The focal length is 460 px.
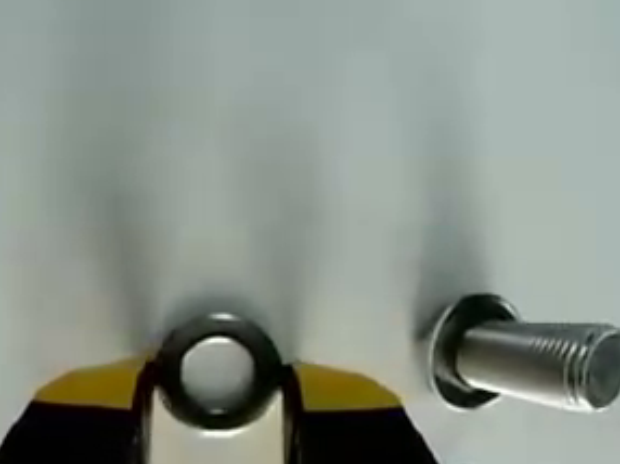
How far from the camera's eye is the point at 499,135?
15.7 cm

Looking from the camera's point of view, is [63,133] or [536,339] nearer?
[536,339]

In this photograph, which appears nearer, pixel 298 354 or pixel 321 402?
pixel 321 402

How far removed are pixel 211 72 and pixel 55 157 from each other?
0.184ft

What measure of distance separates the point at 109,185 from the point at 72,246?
21 mm

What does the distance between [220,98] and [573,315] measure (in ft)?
0.496

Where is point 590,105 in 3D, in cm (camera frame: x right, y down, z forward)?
(12.8, -4.8, 17.2)

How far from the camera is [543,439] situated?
0.146 meters

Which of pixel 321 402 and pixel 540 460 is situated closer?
pixel 321 402

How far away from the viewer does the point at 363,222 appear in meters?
0.140

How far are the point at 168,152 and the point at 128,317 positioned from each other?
0.050 m

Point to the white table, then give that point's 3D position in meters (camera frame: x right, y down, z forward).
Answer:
(248, 24), at (-0.019, -0.069, 0.142)

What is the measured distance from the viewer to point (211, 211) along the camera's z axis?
5.15 inches

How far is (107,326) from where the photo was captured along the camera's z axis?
0.394ft

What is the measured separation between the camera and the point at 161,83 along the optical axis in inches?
5.22

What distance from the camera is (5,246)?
4.55 inches

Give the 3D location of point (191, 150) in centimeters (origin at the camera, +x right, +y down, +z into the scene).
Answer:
(-3.5, -2.4, 13.2)

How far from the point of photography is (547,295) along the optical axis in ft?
0.501
